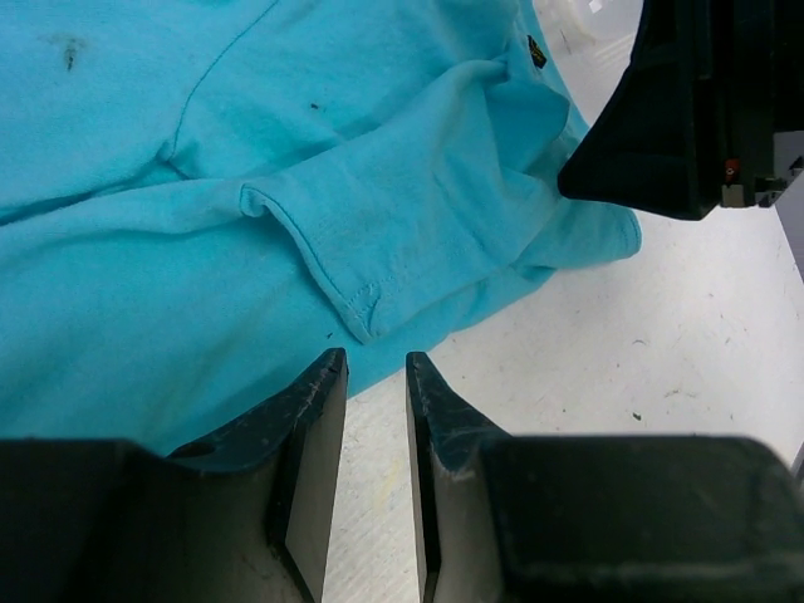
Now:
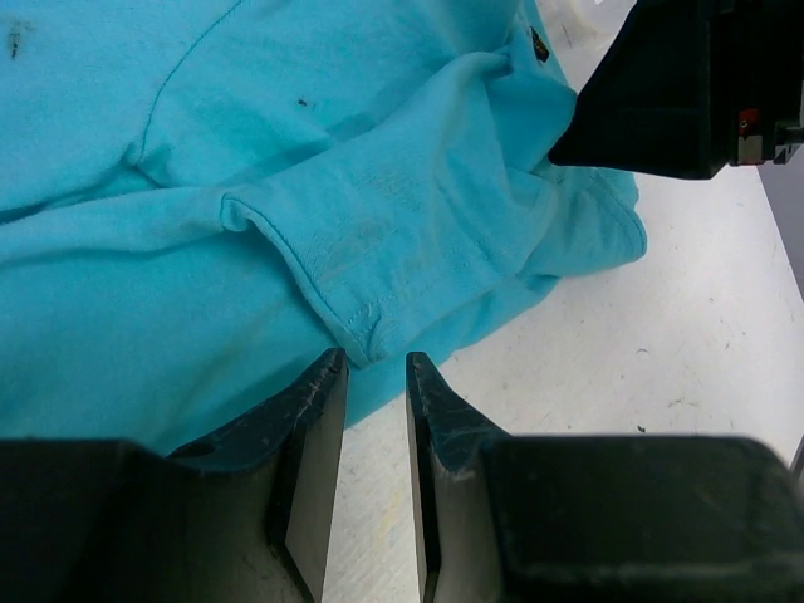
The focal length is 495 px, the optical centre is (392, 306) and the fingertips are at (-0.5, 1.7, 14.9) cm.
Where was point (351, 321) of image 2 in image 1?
[354, 299]
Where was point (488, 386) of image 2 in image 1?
[484, 367]
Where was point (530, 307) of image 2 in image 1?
[526, 295]
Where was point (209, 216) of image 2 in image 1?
[230, 203]
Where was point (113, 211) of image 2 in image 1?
[149, 198]
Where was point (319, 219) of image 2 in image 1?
[326, 207]
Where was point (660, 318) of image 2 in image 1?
[657, 311]
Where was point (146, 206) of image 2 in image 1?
[177, 194]
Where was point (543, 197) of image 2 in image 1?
[536, 194]
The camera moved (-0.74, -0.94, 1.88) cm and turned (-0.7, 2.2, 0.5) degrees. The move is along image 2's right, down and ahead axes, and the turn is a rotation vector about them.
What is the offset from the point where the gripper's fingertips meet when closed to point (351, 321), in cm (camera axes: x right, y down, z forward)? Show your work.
Match in image 1: (354, 299)
Lens distortion: small
With the camera's turn undone = (354, 299) rotated by (0.7, -2.2, -0.5) degrees = (335, 293)
Shift in y = 293 - 321 = -28 px
Pixels from centre = 293 - 306 = -13 px
Depth = (focal length * move down - pixels from centre * move ahead) / shift = (495 * (-0.94) - (-13) * 1.88) / (-28) = (-465.3 - (-24.44)) / (-28) = -440.86 / (-28) = 15.7 cm
Right of the camera = (x - centre x) * depth / focal length = (351 - 392) * 15.7 / 495 = -1.3 cm
Down from the camera = (y - centre y) * depth / focal length = (321 - 306) * 15.7 / 495 = 0.5 cm
Offset = (right, down, depth) - fingertips = (-1.3, 0.5, 15.7) - (-0.5, 1.7, 14.9) = (-0.8, -1.2, 0.8) cm
Between the fingers? maybe
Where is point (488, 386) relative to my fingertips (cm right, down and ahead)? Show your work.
Match in image 1: (484, 367)
Lens distortion: small
With the camera's turn undone = (484, 367) rotated by (0.7, -2.2, -0.5) degrees = (465, 360)
Shift in y = 360 - 386 = -26 px
Pixels from centre = 360 - 306 = 54 px
Depth = (focal length * move down - pixels from centre * move ahead) / shift = (495 * (-0.94) - 54 * 1.88) / (-26) = (-465.3 - 101.52) / (-26) = -566.82 / (-26) = 21.8 cm
Right of the camera = (x - centre x) * depth / focal length = (488 - 392) * 21.8 / 495 = 4.2 cm
Down from the camera = (y - centre y) * depth / focal length = (386 - 306) * 21.8 / 495 = 3.5 cm
Offset = (right, down, depth) - fingertips = (4.2, 3.5, 21.8) - (-0.5, 1.7, 14.9) = (4.7, 1.8, 6.9) cm
Between the fingers? no
